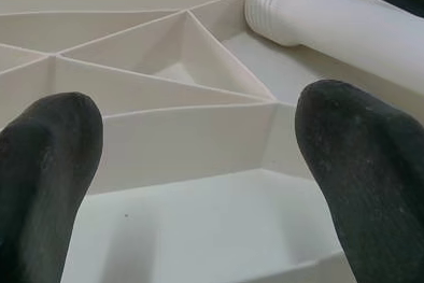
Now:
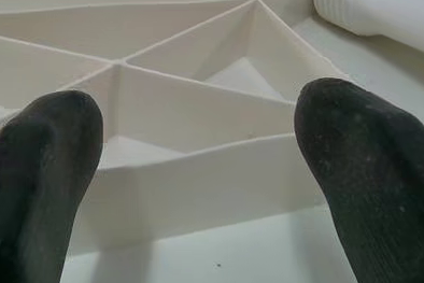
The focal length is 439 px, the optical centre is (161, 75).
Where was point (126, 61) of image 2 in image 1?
[60, 54]
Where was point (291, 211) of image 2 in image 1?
[199, 178]
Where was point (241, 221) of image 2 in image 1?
[155, 185]
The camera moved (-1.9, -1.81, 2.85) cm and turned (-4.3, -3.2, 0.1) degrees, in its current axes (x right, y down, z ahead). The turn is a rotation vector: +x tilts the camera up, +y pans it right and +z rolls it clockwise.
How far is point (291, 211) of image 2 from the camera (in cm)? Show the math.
Same point in image 1: (199, 178)
Lens distortion: small
With the camera's turn undone = (199, 178) rotated by (4.3, 3.2, -0.1) degrees = (223, 144)
Shift in x = 223 - 291 = -68 px
Pixels from centre = 223 - 161 = 62 px
Depth = (focal length × move right - pixels from centre × move ahead) / shift = (439 × (-1.9) - 62 × 2.85) / (-68) = (-834.1 - 176.7) / (-68) = -1010.8 / (-68) = 14.9 cm
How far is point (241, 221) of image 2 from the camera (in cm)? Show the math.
Same point in image 1: (155, 185)
Lens distortion: small
With the camera's turn undone = (155, 185) rotated by (4.3, 3.2, -0.1) degrees = (180, 151)
Shift in y = 151 - 221 = -70 px
Pixels from centre = 151 - 75 = 76 px
Depth = (focal length × move down - pixels from centre × move ahead) / shift = (439 × (-1.81) - 76 × 2.85) / (-70) = (-794.59 - 216.6) / (-70) = -1011.19 / (-70) = 14.4 cm
